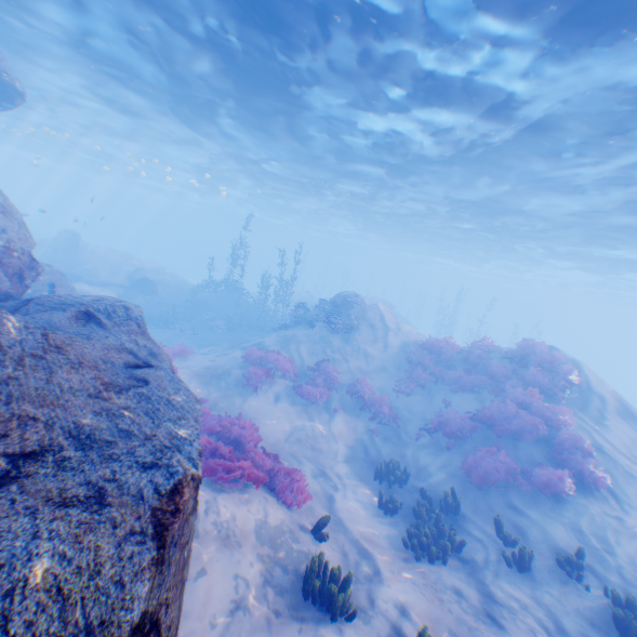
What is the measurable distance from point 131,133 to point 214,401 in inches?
1022

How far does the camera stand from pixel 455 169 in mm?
19170

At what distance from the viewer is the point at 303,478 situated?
27.5 feet

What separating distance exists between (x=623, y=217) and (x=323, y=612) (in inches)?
996

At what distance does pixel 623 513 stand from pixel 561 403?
4.86 m

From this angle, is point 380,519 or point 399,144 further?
point 399,144

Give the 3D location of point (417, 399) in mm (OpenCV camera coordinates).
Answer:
(4426, 3597, 15380)

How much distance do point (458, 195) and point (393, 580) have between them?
74.2 feet

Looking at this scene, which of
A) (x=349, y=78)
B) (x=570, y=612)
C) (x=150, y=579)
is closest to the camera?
(x=150, y=579)

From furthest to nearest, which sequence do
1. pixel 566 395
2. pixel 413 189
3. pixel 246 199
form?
pixel 246 199
pixel 413 189
pixel 566 395

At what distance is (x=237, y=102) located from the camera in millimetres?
17604

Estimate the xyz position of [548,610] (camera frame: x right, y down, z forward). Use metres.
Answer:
(4.71, 5.96, 7.08)

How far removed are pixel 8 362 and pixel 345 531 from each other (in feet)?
25.7

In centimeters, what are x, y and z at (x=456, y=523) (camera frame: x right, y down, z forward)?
(383, 567, 957)

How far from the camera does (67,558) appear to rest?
7.09 ft

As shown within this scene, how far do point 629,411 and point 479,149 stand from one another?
12.9 meters

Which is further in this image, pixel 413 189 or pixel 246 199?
pixel 246 199

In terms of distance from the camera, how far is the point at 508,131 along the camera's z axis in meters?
14.1

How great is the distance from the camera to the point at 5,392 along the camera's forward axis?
3349 millimetres

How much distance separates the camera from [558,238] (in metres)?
27.6

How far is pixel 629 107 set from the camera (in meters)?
11.0

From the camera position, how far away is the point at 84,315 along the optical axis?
666 cm

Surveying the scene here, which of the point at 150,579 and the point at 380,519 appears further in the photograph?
the point at 380,519
